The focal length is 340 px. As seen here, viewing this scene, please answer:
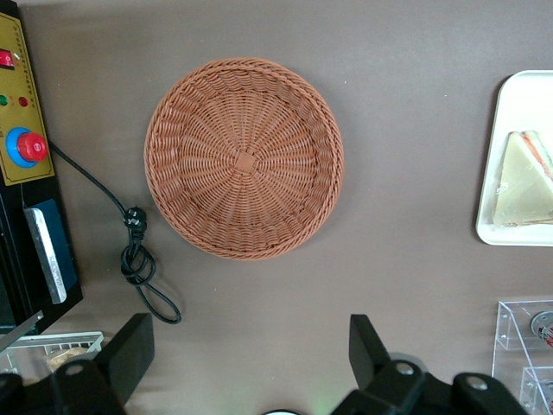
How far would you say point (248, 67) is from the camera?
448 mm

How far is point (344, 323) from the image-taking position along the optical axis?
60.8 cm

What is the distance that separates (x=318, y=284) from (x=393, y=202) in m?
0.191

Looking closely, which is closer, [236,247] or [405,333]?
[236,247]

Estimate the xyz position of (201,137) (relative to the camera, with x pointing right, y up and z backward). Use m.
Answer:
(-0.120, 0.115, -0.522)

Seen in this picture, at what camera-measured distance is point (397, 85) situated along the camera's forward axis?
0.498 metres

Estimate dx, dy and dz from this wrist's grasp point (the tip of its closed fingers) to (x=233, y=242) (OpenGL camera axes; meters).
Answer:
(-0.060, 0.003, -0.375)

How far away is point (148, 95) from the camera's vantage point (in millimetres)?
522

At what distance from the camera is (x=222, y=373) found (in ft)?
2.141

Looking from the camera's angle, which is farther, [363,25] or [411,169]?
[411,169]

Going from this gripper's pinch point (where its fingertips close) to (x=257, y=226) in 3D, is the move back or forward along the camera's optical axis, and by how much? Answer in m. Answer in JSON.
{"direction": "forward", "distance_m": 0.389}

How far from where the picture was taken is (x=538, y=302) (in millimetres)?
575

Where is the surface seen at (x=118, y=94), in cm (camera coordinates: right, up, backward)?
(-25.2, 18.4, -52.4)

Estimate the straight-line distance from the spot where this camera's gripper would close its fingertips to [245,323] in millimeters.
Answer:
485

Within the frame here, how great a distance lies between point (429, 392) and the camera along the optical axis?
9.9 cm

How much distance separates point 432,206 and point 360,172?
131 mm

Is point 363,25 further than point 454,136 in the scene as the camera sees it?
No

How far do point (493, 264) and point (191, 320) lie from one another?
21.36 inches

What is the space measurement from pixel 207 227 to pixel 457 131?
16.46 inches

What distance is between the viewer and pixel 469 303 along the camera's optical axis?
1.917 feet

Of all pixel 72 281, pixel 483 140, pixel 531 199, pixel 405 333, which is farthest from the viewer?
pixel 405 333

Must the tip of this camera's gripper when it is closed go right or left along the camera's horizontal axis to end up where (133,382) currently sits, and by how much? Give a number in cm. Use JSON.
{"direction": "left", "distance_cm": 4.4}

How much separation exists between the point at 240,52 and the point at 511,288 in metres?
0.593

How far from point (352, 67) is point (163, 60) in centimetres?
28.6

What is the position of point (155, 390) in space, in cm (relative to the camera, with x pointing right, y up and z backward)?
(-25.0, -36.0, -67.2)

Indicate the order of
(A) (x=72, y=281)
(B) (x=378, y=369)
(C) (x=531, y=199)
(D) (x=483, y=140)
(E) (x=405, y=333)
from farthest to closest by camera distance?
(E) (x=405, y=333) → (A) (x=72, y=281) → (D) (x=483, y=140) → (C) (x=531, y=199) → (B) (x=378, y=369)

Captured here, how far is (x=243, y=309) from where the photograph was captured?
2.010 feet
